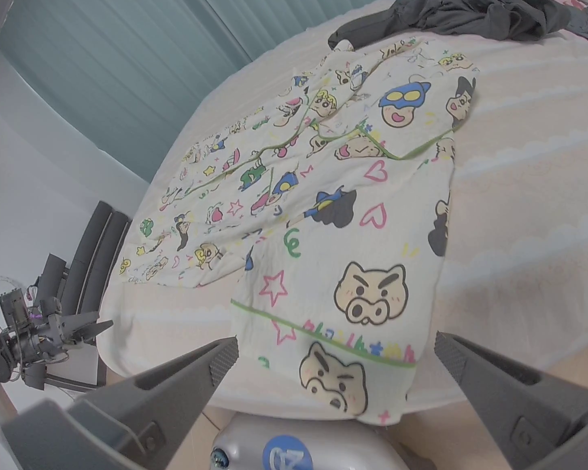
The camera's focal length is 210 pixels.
How far does the camera sit from the spot at (422, 268)?

It's 4.6 inches away.

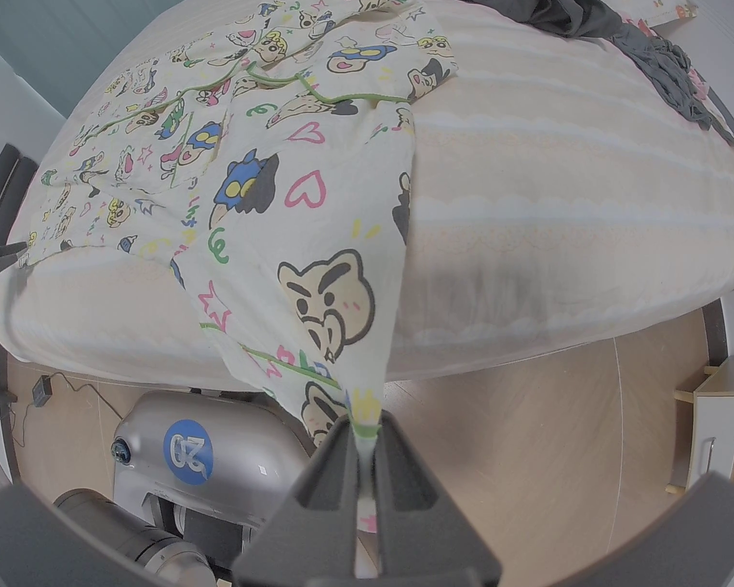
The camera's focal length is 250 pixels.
How far does the camera sit from the spot at (166, 415)?

It's 11.7 inches away.

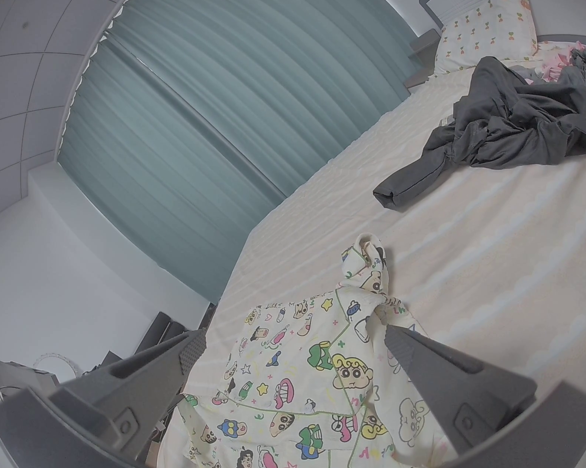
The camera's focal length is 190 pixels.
How far does the camera sit from the spot at (329, 180)?

It's 34.4 inches away.

